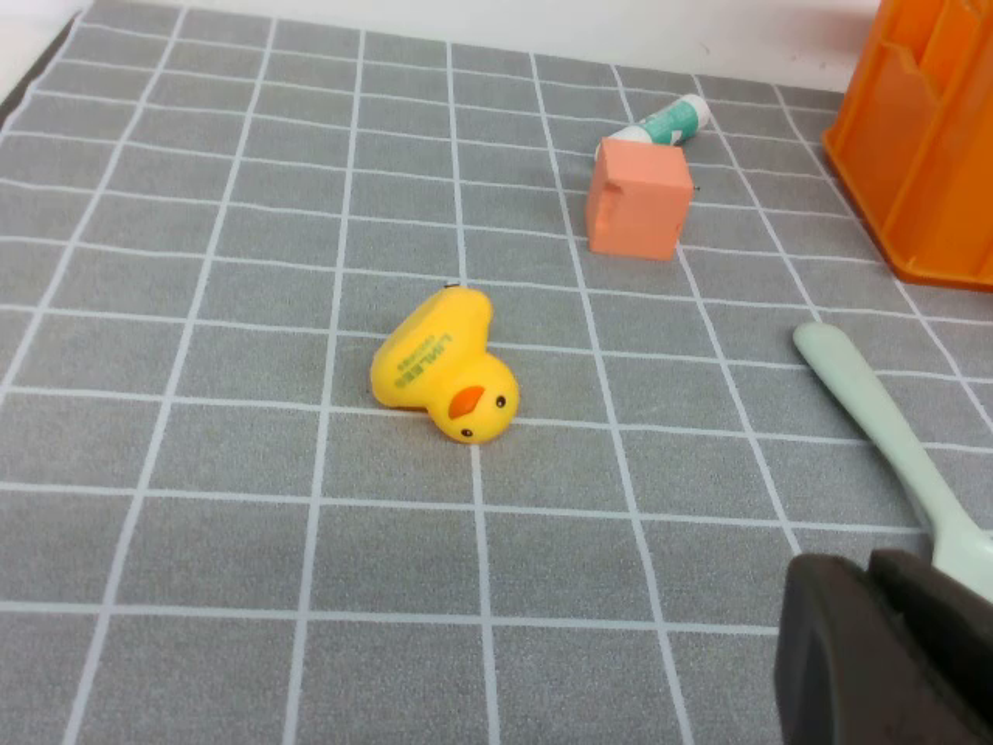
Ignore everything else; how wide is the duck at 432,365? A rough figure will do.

approximately 44 millimeters

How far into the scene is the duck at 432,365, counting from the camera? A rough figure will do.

approximately 284 millimeters

